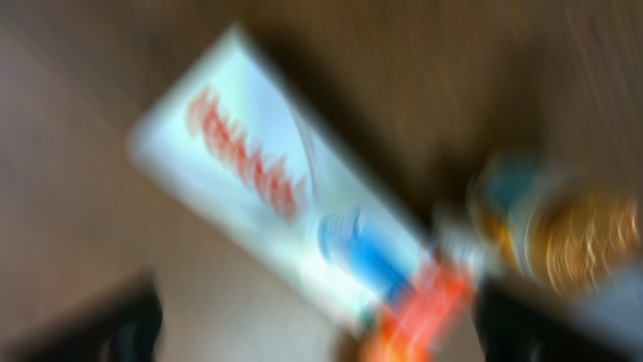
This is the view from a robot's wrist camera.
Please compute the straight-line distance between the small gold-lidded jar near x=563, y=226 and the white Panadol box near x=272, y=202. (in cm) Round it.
11
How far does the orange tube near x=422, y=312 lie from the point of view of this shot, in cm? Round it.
15
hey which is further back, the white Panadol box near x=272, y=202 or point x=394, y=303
point x=394, y=303
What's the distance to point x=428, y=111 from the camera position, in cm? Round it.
15
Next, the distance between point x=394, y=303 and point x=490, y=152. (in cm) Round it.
9
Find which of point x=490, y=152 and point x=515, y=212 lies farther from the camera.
point x=490, y=152
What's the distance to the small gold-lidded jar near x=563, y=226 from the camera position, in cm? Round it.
12
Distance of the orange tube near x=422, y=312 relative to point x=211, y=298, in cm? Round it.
10
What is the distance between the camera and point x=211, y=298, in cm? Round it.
16
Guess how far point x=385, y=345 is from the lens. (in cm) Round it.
16
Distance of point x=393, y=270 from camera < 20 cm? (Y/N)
Y
